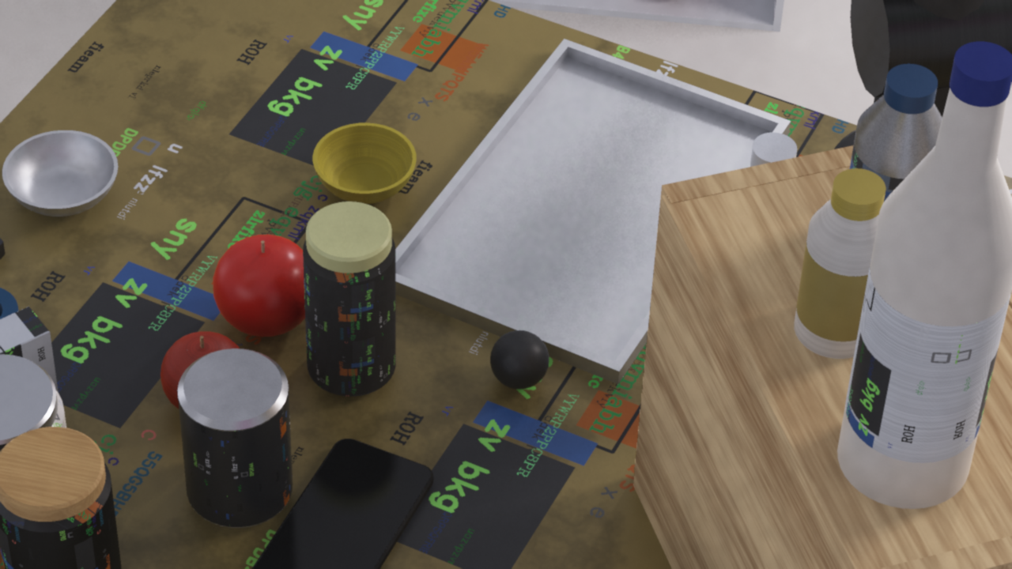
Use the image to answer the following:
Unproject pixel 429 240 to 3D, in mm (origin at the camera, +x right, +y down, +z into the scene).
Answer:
(-58, -34, 2055)

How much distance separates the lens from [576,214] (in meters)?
2.080

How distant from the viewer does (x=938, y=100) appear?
6.495 feet

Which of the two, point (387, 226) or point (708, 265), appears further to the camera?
point (387, 226)

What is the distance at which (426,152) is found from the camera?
2.129 m

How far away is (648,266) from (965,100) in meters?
0.723

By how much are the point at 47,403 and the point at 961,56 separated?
73.4cm

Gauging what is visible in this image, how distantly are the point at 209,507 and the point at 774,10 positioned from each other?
1867 millimetres

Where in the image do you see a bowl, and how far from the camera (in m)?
(60, 172), 2.095 m

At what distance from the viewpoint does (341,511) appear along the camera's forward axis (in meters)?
1.860

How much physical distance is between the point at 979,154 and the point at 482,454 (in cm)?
63.9

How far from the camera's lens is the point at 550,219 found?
207.5cm

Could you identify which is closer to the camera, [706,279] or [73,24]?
[706,279]

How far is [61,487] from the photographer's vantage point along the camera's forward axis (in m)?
1.729

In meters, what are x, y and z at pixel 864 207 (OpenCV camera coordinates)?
(0.203, -0.044, 1.523)

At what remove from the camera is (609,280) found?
6.662ft

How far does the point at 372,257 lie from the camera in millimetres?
1847

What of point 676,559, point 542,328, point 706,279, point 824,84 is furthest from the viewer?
point 824,84

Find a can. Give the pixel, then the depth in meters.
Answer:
(236,437), 1.785 meters
